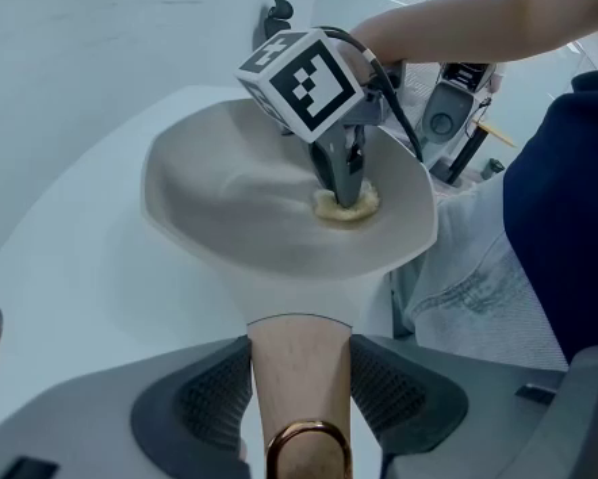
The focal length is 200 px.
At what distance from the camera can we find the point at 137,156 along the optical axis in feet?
1.071

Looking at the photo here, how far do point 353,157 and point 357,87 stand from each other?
0.252 feet

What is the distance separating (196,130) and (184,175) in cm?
6.7

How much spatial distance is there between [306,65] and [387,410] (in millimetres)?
202

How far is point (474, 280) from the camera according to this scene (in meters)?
0.144

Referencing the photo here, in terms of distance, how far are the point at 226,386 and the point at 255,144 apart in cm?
32.2

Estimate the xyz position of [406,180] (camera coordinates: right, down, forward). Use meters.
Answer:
(0.135, -0.074, 0.235)

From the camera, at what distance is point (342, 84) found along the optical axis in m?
0.134

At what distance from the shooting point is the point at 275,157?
12.43 inches

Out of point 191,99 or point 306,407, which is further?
point 191,99

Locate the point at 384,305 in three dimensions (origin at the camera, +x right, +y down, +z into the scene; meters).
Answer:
(0.101, 0.077, 0.223)

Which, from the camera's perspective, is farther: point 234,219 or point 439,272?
point 234,219

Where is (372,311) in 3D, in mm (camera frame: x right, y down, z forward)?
(84, 82, 218)

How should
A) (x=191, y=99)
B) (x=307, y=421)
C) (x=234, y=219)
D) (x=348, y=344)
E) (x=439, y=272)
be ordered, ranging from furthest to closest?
(x=191, y=99), (x=234, y=219), (x=439, y=272), (x=348, y=344), (x=307, y=421)

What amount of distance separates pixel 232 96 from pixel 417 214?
64.1 cm

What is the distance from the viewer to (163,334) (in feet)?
0.575

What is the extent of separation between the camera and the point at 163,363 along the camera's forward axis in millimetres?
54

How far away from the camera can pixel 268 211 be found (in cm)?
26.6

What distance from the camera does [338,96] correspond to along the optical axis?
13.9cm

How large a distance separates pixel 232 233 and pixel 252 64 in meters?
0.173

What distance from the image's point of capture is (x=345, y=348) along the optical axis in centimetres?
9.0

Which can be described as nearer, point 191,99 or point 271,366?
point 271,366

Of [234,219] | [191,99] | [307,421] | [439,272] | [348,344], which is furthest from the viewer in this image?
[191,99]
